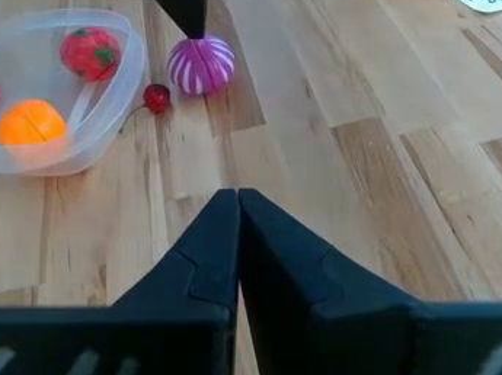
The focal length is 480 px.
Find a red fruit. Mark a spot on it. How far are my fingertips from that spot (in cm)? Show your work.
Where the fingertips would meet: pixel (242, 208), depth ≈ 10.9 cm
Red fruit: pixel (89, 53), depth ≈ 42.1 cm
Forward = object depth − fingertip depth = 42.1 − 10.9 = 31.2 cm
Right of the fingertips ≈ -10.5 cm
Down from the fingertips ≈ -8.5 cm
Straight-line distance = √(forward² + right² + down²) = √(31.2² + (-10.5)² + (-8.5)²) = 34.0 cm
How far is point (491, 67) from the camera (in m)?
0.367
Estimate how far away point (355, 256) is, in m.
0.290
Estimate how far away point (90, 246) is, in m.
0.332
